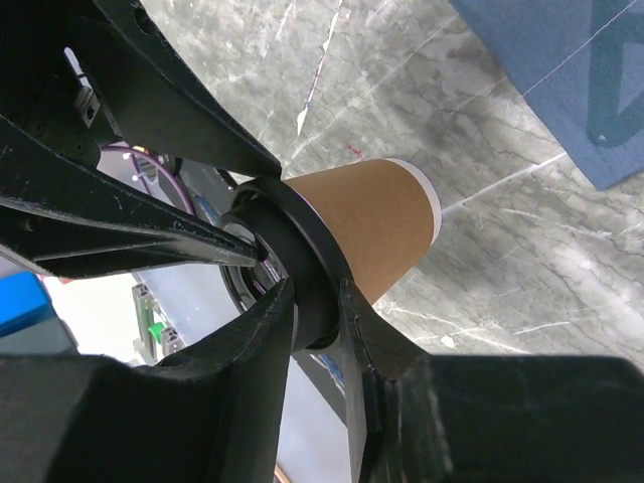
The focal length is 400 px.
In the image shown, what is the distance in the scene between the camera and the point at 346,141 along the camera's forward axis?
0.252 meters

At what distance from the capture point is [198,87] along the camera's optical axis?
15.3 cm

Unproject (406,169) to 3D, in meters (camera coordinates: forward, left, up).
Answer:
(0.214, -0.041, 0.038)

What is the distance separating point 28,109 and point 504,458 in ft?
0.534

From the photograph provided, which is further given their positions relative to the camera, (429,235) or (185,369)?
(429,235)

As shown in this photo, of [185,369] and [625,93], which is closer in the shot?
[185,369]

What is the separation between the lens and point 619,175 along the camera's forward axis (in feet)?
0.484

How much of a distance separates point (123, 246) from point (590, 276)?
7.66 inches

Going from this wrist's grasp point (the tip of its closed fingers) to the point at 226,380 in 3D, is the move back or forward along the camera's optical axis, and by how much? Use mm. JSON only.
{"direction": "back", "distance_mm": 85}

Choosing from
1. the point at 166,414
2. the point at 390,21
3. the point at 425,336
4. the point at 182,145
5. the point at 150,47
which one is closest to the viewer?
the point at 166,414

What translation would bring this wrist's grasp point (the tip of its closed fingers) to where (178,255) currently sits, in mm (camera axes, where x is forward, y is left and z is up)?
(13, 56, 12)

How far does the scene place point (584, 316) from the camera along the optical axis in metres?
0.184

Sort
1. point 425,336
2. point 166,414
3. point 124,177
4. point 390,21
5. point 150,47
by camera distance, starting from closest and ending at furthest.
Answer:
1. point 166,414
2. point 150,47
3. point 390,21
4. point 425,336
5. point 124,177

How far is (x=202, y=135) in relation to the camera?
0.547ft

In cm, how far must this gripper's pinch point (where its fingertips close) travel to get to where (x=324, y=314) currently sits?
1.6

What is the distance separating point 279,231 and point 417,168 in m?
0.100

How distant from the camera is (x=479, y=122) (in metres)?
0.185

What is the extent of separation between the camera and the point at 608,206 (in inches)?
6.28

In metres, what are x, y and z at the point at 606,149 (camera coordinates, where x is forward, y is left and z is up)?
(0.148, -0.105, 0.034)

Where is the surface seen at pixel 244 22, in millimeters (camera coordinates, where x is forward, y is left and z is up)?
(280, 61, 154)

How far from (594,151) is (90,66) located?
191 mm

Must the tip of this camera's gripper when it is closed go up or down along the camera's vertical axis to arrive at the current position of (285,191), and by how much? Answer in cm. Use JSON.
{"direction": "up", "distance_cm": 3.8}

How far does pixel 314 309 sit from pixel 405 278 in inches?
4.72

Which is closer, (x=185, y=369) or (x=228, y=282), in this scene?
(x=185, y=369)

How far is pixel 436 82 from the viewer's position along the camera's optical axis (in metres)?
0.193

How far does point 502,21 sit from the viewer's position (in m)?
0.158
